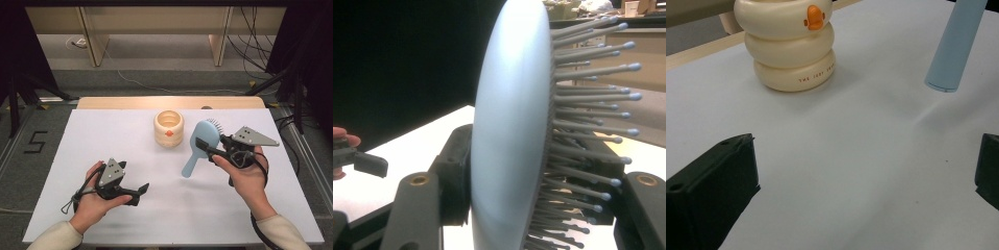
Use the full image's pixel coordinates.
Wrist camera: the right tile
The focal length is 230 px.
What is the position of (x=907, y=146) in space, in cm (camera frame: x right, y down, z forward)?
(7.3, 2.1, 21.5)

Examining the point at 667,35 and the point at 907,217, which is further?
the point at 667,35

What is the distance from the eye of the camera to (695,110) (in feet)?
0.89

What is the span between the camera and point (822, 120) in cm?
24.7

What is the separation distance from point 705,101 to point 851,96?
0.577ft

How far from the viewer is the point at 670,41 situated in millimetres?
1875

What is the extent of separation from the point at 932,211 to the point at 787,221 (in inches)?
4.43

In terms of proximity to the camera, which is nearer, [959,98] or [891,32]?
[959,98]

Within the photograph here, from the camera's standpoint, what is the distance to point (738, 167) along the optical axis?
0.253 ft

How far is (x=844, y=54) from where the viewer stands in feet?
1.12

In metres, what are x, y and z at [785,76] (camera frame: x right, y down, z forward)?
(-0.053, -0.054, 0.259)

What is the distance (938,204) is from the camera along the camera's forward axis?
17.3 centimetres

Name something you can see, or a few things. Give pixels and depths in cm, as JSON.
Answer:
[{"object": "cup", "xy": [790, 44], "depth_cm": 23.5}, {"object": "light blue hairbrush handle", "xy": [952, 47], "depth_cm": 18.5}]

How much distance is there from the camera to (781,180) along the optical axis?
0.20 meters

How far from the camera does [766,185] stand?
0.648 feet

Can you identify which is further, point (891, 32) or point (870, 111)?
point (891, 32)

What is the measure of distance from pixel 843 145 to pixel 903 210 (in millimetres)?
81

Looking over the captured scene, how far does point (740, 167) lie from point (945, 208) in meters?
0.16
